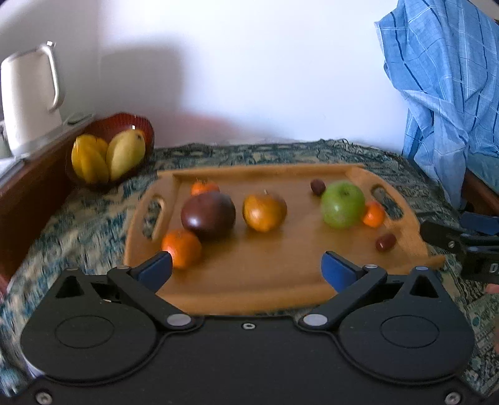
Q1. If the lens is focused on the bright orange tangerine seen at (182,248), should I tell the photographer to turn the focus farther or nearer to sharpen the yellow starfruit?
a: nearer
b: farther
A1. b

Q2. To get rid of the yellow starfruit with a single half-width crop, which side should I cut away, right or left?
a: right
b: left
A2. b

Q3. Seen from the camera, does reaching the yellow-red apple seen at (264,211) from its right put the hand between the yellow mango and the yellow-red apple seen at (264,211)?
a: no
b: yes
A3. a

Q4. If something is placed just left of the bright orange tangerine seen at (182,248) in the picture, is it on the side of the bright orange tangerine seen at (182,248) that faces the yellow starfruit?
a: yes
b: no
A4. a

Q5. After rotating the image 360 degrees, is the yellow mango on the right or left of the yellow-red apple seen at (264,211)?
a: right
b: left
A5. b

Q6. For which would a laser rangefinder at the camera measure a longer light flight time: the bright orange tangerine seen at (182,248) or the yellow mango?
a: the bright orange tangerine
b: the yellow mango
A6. b

